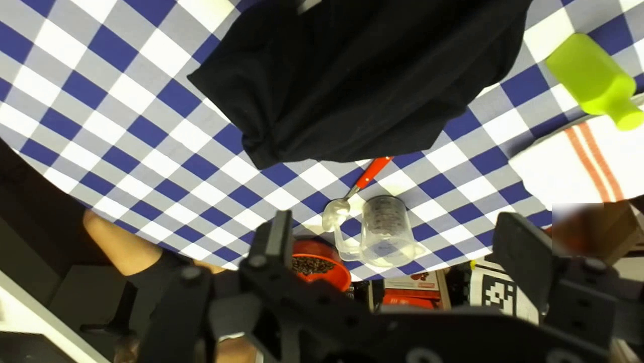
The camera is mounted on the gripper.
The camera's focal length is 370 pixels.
1. Quick one: the spot at pixel <133, 300> or the red-handled spoon at <372, 172>, which is farther out from the camera?
A: the red-handled spoon at <372, 172>
B: the spot at pixel <133, 300>
B
2. Which object has the greater depth, the spot at pixel <403, 46> or the spot at pixel <179, 184>?
A: the spot at pixel <403, 46>
B: the spot at pixel <179, 184>
B
3. Range to the cloth at <352, 91>?
A: 62.0 cm
B: 32.9 cm
C: 116.8 cm
B
4. Which is nearer in depth, the spot at pixel <556, 14> or the spot at pixel <308, 167>?
A: the spot at pixel <556, 14>
B: the spot at pixel <308, 167>
A
